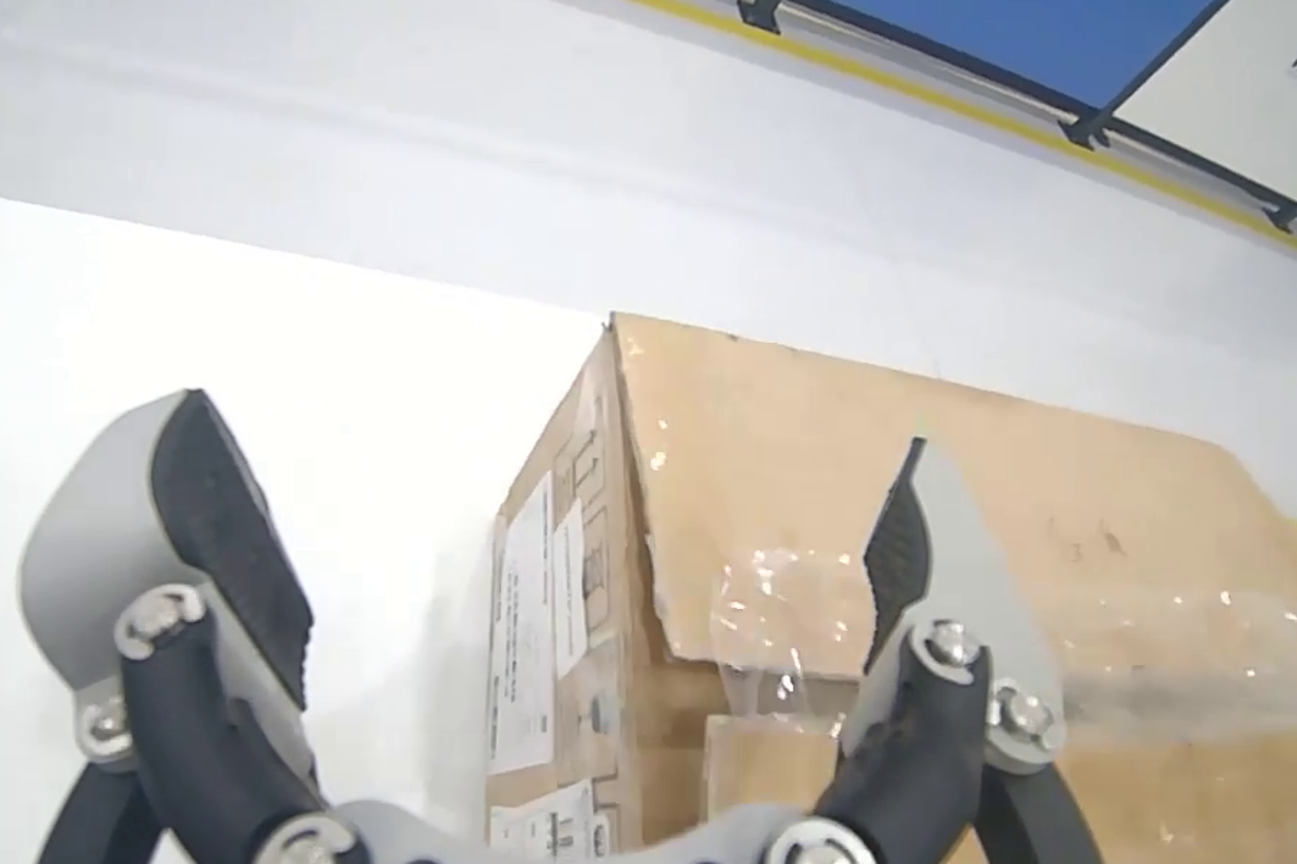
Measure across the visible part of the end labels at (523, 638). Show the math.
Actual size ≈ 10.0 cm
Opposite edges: (522, 768), (525, 500)
Size in pixels = √((525 − 522)² + (768 − 500)²) = 268 px
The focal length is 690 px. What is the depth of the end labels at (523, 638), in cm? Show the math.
Distance from the camera = focal length × actual size ÷ size in pixels = 690 × 10.0 ÷ 268 = 25.7 cm
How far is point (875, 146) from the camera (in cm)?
201.4
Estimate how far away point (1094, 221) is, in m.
2.267
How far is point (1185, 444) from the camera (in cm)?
28.6
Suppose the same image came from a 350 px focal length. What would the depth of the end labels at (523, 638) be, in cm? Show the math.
Distance from the camera = focal length × actual size ÷ size in pixels = 350 × 10.0 ÷ 268 = 13.1 cm
